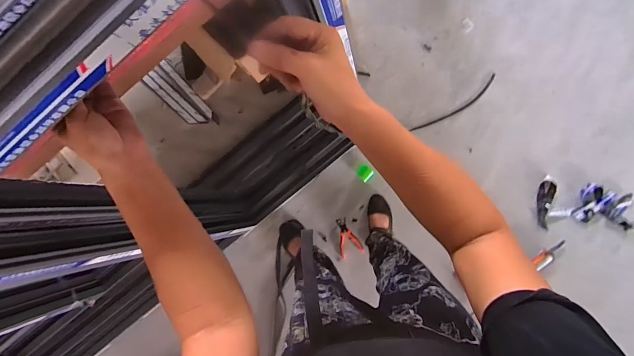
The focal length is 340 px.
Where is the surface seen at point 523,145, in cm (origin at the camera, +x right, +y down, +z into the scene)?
(81.7, -12.9, 136.0)

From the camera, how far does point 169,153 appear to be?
1.521 m

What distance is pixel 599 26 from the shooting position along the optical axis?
1386 mm

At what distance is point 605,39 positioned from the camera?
1.416 m

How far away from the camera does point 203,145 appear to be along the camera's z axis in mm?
1507

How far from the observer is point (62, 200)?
2.124ft

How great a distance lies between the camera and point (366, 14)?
1.497 m

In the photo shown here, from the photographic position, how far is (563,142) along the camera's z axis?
52.36 inches

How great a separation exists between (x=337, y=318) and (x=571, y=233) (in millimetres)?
1236

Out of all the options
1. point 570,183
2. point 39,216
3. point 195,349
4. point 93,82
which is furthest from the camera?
point 570,183

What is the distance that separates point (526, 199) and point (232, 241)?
3.894 feet

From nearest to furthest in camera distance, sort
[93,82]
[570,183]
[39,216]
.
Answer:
[93,82] < [39,216] < [570,183]

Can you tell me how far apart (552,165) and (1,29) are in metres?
1.622

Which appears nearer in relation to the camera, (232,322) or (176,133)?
(232,322)

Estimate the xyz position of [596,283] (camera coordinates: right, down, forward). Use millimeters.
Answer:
(1030, 388, 1267)

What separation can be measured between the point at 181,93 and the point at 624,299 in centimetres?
188.3

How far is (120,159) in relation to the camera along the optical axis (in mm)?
360

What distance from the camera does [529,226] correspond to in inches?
53.02

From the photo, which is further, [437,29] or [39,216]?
[437,29]

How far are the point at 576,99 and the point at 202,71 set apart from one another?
147.6 centimetres

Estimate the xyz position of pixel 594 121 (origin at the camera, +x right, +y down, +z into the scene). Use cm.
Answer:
(101.2, -20.5, 125.2)

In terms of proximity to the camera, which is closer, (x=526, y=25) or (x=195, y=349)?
(x=195, y=349)

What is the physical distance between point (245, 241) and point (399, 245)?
0.729 m
